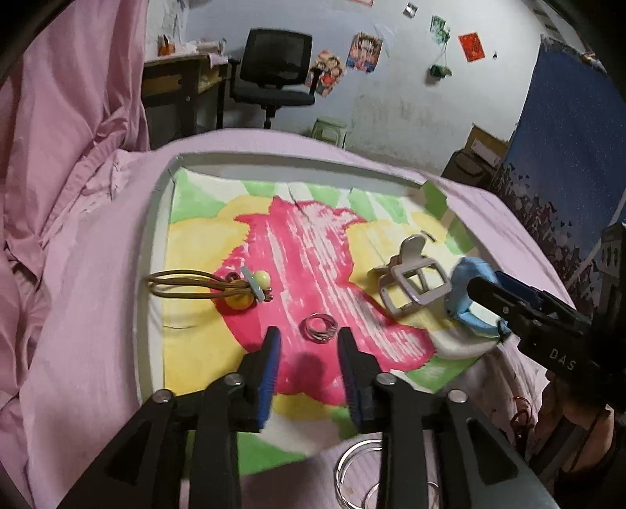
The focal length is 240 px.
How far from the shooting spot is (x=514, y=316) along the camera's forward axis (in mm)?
115

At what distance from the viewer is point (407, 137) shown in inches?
77.39

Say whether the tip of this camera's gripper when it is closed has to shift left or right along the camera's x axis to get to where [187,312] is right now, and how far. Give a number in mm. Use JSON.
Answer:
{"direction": "left", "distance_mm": 73}

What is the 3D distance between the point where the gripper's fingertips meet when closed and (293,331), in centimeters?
1.7

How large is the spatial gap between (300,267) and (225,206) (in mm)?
92

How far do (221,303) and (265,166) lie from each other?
167 mm

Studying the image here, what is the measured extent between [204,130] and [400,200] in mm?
1861

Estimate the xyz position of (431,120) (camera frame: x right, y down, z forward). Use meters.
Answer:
(1.212, -1.517, 1.817)

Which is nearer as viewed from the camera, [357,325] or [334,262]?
[357,325]

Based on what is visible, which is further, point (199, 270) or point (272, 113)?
point (272, 113)

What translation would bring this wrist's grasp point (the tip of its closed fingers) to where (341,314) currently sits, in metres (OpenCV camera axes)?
(0.022, -0.006, 0.033)

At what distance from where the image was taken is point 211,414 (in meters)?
0.058

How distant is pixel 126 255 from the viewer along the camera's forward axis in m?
0.148

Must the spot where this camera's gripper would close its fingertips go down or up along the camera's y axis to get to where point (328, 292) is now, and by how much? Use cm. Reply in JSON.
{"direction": "up", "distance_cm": 2.1}

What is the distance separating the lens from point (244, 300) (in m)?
0.137

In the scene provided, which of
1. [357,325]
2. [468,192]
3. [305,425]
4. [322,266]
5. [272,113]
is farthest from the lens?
[272,113]

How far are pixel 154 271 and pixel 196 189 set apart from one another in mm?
110

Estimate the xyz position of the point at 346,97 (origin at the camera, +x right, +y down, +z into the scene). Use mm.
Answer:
(313, -1468, 1607)

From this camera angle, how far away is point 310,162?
0.855ft

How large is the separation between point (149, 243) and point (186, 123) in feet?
2.581

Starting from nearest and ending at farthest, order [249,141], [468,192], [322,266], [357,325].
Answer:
[357,325] < [322,266] < [249,141] < [468,192]

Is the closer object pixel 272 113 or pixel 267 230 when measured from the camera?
pixel 267 230

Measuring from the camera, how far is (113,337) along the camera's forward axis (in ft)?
0.350

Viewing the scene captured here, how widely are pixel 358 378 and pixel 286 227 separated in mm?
154

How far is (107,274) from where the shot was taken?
132 mm

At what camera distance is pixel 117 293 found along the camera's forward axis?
126mm

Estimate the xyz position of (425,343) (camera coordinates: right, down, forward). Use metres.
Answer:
(0.087, 0.052, 0.160)
